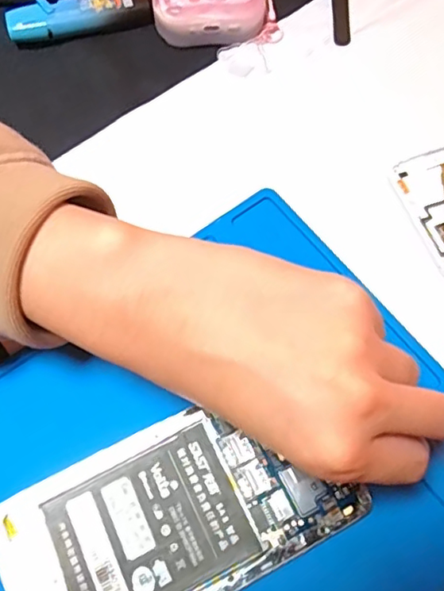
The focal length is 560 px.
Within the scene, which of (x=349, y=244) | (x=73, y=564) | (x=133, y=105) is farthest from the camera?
(x=133, y=105)

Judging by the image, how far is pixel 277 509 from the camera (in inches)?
8.93

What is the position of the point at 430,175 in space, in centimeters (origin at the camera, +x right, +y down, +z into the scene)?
(11.1, -6.4, 29.4)

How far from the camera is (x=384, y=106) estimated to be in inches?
12.23

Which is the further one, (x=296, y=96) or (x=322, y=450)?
(x=296, y=96)

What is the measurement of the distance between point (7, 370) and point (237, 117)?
0.586 ft

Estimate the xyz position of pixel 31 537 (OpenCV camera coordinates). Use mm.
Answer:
(-76, 96, 229)

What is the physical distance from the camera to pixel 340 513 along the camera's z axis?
0.749ft

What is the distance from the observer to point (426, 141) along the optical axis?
0.300m

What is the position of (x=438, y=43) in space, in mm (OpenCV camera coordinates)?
(130, -151, 330)

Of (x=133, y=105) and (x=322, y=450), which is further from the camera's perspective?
(x=133, y=105)

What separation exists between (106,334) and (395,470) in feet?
0.351

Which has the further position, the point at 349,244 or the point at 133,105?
the point at 133,105

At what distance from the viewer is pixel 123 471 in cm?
23.6

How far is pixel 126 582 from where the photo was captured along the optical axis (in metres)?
0.221

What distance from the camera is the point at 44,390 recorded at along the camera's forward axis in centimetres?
25.7

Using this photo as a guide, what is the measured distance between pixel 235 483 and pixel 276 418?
2.61 inches

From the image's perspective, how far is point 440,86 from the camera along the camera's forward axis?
31.6 centimetres

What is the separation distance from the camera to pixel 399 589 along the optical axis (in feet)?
0.726

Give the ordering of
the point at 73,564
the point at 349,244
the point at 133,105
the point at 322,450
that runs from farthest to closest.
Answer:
the point at 133,105, the point at 349,244, the point at 73,564, the point at 322,450

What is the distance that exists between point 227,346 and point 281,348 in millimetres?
17

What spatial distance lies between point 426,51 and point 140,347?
0.853 feet

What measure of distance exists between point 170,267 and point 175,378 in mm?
38
